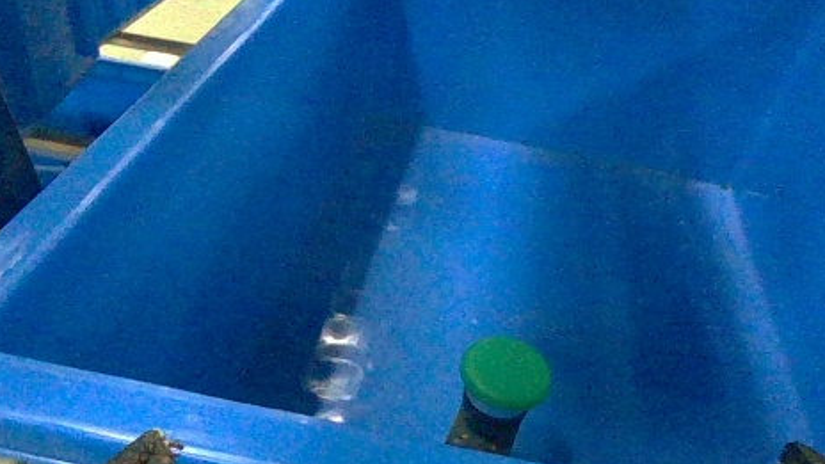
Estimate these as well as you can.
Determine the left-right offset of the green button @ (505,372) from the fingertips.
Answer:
3.0 cm right
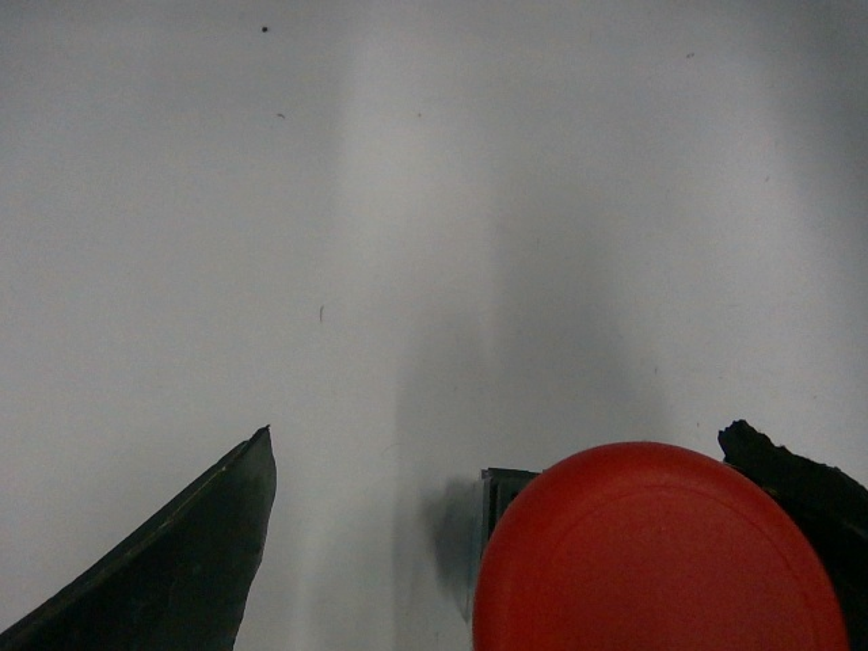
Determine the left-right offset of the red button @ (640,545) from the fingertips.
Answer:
1.4 cm right
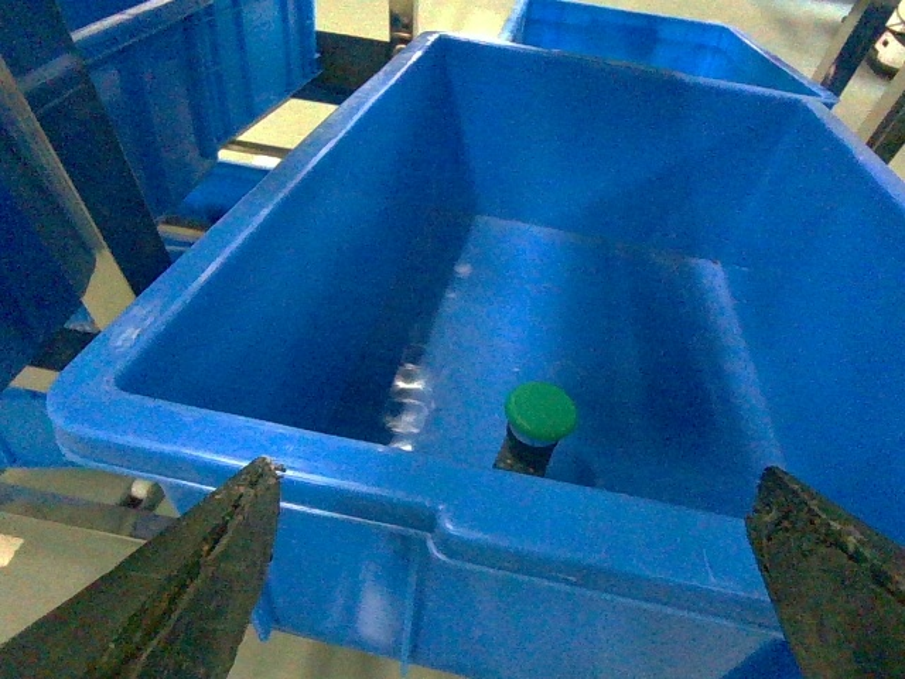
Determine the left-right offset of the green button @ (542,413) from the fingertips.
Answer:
3.0 cm right
